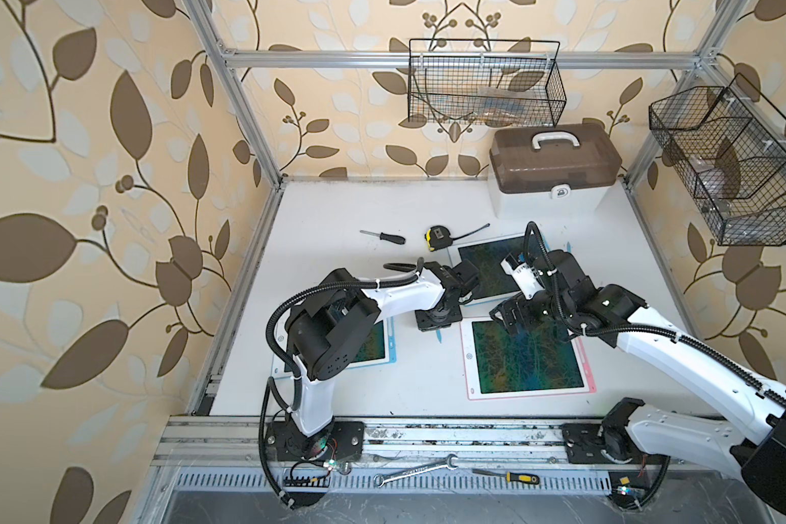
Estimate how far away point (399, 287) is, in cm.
58.0
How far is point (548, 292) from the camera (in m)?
0.637
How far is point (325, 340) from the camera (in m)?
0.496
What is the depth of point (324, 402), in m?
0.607
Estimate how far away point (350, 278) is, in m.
0.532
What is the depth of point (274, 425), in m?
0.757
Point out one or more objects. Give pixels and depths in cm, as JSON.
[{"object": "pink writing tablet", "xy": [538, 359], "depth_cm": 86.5}, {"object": "black yellow tape measure", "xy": [438, 236], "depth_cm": 104.8}, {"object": "brown lid storage box", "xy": [535, 176], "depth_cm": 109.2}, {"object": "yellow black screwdriver", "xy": [521, 477], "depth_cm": 71.5}, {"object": "silver wrench", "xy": [380, 479], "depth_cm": 72.1}, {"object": "black handled screwdriver", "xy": [399, 240], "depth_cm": 106.1}]
